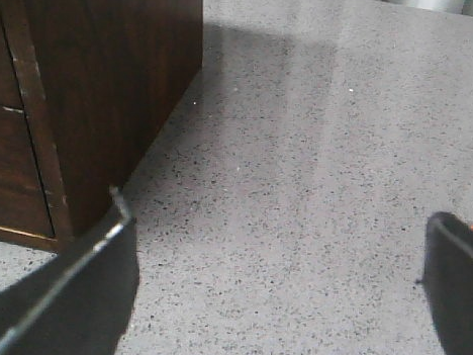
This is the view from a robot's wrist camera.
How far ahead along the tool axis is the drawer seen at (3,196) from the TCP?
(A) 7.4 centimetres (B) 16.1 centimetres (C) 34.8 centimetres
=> (B) 16.1 centimetres
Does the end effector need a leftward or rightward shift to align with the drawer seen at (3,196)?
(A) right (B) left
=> (B) left
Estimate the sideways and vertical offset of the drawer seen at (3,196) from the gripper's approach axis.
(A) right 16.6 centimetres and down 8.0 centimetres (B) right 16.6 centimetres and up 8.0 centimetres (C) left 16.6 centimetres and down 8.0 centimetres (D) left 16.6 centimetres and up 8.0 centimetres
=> (C) left 16.6 centimetres and down 8.0 centimetres
